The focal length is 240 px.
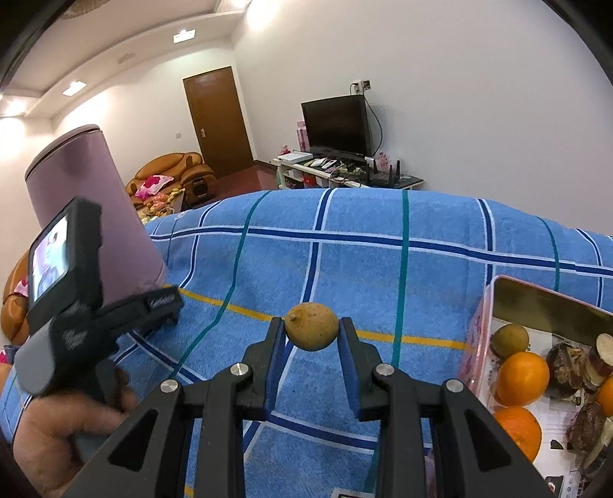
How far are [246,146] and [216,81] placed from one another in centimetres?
146.5

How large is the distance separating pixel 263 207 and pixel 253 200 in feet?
0.080

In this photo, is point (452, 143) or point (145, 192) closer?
point (452, 143)

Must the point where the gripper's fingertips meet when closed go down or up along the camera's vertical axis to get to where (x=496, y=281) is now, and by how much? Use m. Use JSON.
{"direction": "up", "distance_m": 0.024}

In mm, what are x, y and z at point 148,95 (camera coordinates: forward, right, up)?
(2490, -2711, 2841)

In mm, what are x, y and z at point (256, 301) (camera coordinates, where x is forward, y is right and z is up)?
(207, -48, -34)

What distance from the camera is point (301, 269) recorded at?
0.208 meters

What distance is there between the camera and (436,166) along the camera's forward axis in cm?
114.8

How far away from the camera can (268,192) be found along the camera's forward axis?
0.885ft

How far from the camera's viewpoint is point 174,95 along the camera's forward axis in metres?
2.748

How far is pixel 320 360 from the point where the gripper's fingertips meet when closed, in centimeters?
4.4

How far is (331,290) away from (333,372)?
0.069 metres

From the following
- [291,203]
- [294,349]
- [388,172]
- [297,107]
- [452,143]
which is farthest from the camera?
[297,107]

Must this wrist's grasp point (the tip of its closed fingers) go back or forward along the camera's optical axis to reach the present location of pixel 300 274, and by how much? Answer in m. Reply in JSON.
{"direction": "forward", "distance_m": 0.078}

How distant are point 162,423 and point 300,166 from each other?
2.000 m

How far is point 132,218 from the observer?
0.221 meters

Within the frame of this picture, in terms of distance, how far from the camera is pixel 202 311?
0.214 metres

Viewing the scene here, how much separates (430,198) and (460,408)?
18.7cm

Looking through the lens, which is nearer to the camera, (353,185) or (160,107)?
(353,185)

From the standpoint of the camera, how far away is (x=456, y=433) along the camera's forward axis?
4.2 cm

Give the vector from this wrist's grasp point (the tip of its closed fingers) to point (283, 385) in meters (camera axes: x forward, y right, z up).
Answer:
(0.017, -0.019, -0.047)

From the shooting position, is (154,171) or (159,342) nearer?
(159,342)

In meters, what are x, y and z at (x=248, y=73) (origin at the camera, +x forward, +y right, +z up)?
(2.710, -0.963, 2.995)

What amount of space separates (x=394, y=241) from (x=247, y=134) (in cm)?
450.1

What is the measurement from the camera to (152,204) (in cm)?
175.5

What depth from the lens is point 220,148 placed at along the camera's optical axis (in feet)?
11.999

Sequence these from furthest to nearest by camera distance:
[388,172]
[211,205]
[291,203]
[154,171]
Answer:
[154,171], [388,172], [211,205], [291,203]
